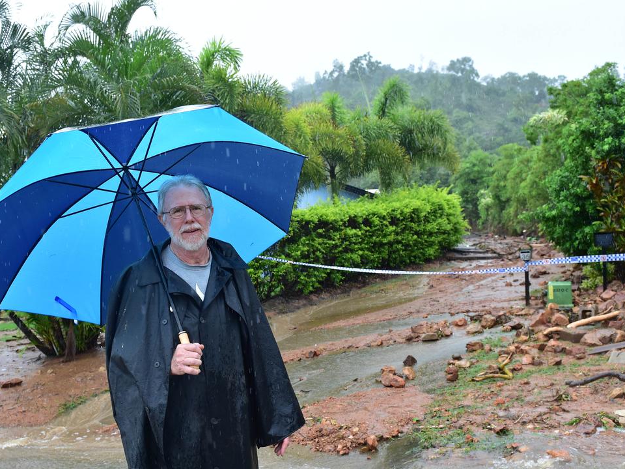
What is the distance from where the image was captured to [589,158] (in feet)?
35.4

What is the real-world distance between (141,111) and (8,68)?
2502mm

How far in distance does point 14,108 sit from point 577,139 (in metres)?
9.42

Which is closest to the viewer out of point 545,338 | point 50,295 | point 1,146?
point 50,295

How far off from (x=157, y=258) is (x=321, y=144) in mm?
18747

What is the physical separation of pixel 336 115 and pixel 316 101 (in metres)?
2.65

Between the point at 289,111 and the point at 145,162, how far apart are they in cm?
1836

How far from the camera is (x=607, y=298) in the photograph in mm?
9089

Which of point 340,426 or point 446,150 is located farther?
point 446,150

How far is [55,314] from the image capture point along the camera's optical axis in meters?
3.34

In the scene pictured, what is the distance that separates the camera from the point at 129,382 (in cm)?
240

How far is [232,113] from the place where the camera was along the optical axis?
47.4 ft

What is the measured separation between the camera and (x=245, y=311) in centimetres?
262

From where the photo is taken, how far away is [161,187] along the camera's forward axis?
9.05 ft

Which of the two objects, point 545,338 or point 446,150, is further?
point 446,150

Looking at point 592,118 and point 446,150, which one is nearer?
point 592,118

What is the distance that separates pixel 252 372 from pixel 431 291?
1149 centimetres

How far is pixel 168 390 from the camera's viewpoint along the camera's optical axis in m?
2.38

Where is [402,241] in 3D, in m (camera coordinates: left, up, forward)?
(-2.52, -0.19, 17.56)

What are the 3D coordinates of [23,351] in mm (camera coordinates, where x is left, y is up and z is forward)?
(5009, -2024, 10474)

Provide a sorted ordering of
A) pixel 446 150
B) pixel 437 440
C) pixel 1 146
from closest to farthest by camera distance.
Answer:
pixel 437 440 < pixel 1 146 < pixel 446 150

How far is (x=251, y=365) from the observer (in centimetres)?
263

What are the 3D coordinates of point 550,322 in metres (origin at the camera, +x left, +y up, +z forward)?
(-2.90, -1.07, 7.76)
